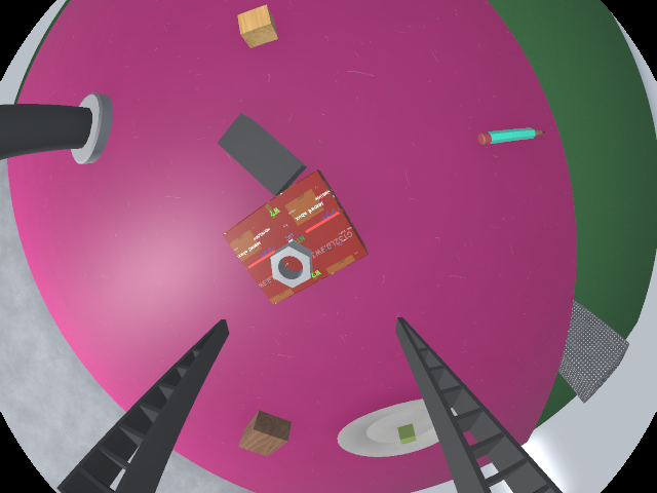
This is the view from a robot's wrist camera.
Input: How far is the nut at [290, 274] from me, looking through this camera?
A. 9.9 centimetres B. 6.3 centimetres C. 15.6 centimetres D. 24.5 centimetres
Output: C
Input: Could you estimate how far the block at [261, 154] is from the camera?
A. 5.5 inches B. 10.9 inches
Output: A
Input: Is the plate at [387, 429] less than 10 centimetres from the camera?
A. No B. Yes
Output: A
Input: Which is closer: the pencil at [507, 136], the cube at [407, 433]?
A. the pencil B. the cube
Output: A
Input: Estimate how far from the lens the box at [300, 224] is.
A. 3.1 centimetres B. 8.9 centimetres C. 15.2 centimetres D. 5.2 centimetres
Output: C
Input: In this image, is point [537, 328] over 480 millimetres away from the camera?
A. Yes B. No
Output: B
